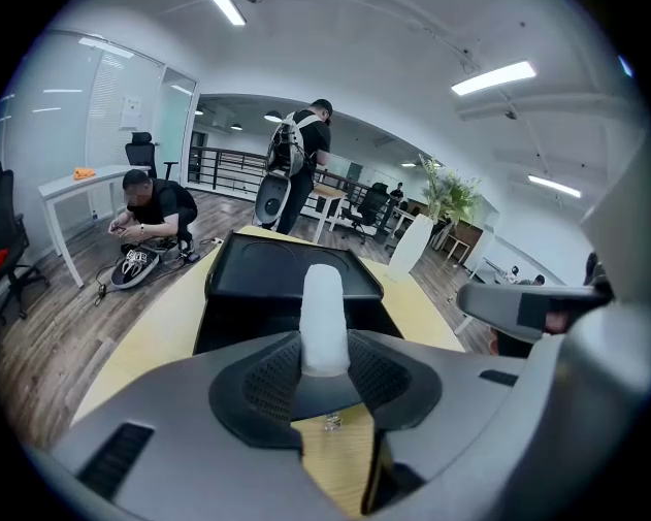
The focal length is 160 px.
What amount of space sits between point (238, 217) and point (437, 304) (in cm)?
305.2

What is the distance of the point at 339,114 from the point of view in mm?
2119

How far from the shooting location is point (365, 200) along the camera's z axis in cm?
259.1

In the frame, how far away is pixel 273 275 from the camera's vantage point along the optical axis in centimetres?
18.6

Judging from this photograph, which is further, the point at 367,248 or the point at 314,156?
the point at 367,248

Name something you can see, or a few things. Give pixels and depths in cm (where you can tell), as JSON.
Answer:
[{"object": "standing person", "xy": [299, 161], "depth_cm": 107.6}, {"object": "open black box", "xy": [265, 305], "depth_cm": 16.6}, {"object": "crouching person", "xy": [151, 219]}, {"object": "small white cylinder", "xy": [325, 319]}]

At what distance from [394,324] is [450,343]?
0.751 ft

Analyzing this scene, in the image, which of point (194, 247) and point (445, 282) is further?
point (445, 282)

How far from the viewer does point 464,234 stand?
4.095 metres

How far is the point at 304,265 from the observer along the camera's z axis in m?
0.226

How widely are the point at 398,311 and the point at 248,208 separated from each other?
2846 mm

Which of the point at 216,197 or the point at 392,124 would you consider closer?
the point at 392,124

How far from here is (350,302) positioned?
206 millimetres

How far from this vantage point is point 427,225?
34.9cm

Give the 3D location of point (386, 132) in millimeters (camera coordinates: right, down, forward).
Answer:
(1130, -2358, 2281)

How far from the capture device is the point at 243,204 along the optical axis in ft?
8.616

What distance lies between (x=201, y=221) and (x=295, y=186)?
145.3cm

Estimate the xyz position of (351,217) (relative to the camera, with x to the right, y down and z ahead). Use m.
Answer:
(0.422, -0.709, 2.474)
